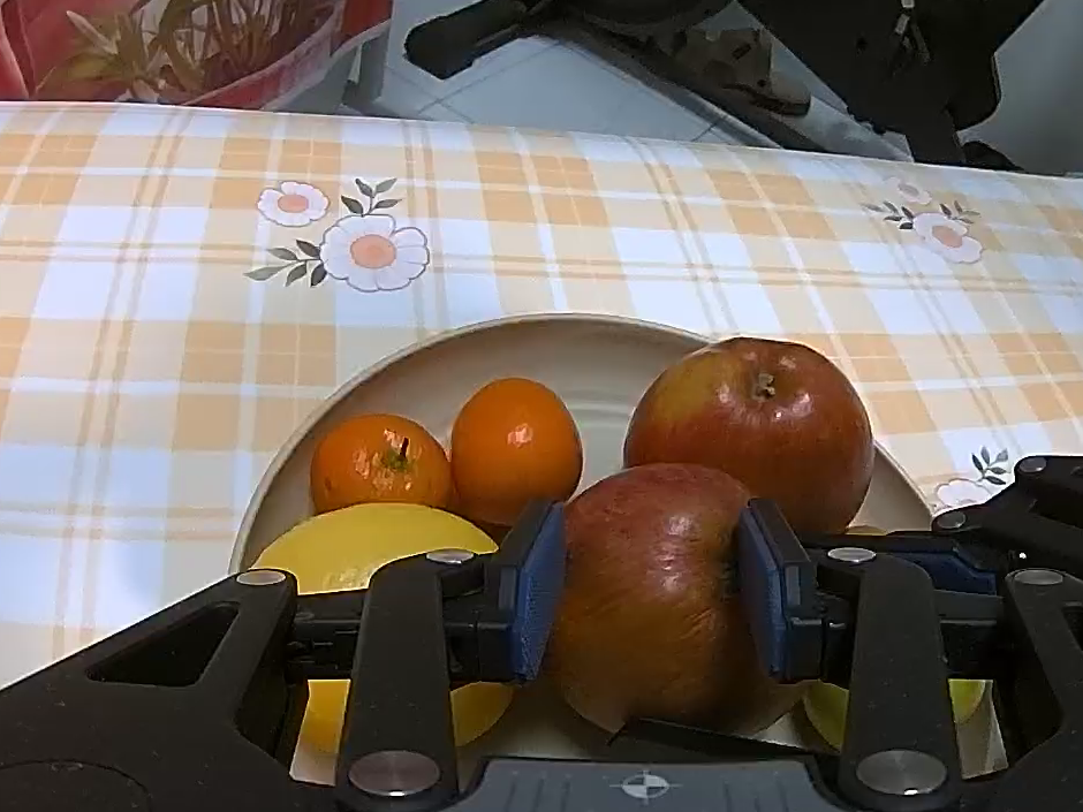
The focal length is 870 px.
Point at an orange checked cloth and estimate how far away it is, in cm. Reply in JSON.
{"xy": [33, 343], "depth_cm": 22.0}
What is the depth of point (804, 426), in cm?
21.2
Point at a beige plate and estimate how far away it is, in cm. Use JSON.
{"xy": [597, 359], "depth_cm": 25.8}
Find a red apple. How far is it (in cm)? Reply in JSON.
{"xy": [757, 411], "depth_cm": 21.1}
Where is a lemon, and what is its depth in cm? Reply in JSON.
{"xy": [334, 552], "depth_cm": 15.6}
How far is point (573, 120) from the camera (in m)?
1.27
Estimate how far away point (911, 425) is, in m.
0.31
